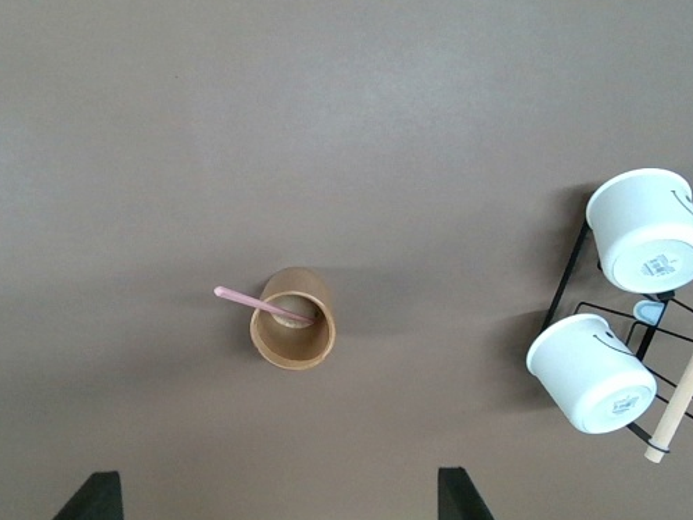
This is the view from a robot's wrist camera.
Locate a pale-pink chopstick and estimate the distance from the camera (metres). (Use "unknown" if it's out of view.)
[257, 305], 0.539 metres
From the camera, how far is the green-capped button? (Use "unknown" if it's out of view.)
unknown
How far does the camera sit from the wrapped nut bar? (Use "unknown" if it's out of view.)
unknown
